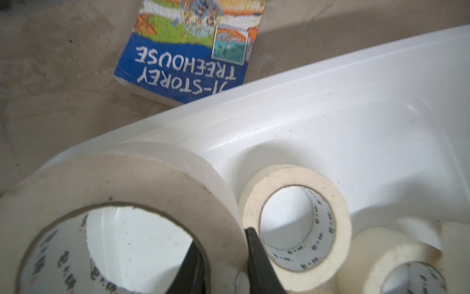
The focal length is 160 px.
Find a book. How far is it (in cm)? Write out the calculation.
Location: (188, 50)
Opposite edges: (122, 53), (251, 53)
Apparent size = 251 - 122 = 129 px
Real size ≈ 13.3 cm
Distance = focal length × real size / apparent size = 160 × 13.3 / 129 = 16.5 cm
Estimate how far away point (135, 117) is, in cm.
19.7
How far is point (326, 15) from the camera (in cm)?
21.7
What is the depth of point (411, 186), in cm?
20.7
